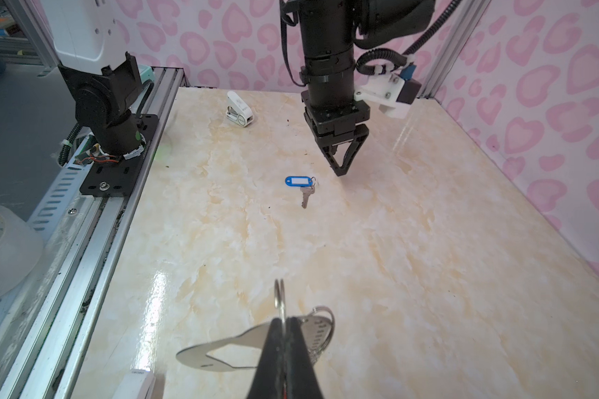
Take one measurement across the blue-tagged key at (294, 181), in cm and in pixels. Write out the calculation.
Physical size ≈ 4.9 cm
Edges: (285, 181), (312, 181)
Size in the image = 312 − 285 = 27 px
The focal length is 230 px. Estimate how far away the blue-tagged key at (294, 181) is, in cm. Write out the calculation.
Depth = focal length × physical size / size in the image = 230 × 4.9 / 27 = 41.7 cm
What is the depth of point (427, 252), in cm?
35.5
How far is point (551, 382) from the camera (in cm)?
26.6
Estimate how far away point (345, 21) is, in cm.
23.5
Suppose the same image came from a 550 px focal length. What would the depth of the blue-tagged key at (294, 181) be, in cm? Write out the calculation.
Depth = focal length × physical size / size in the image = 550 × 4.9 / 27 = 99.8 cm
